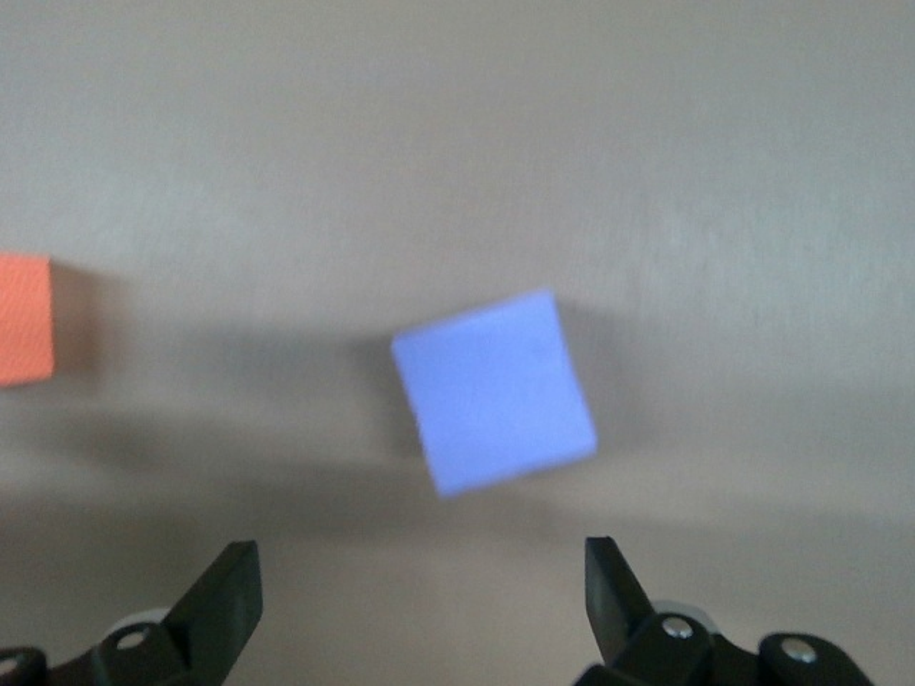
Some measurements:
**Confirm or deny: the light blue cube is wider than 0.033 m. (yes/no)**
yes

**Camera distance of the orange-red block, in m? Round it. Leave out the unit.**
0.24

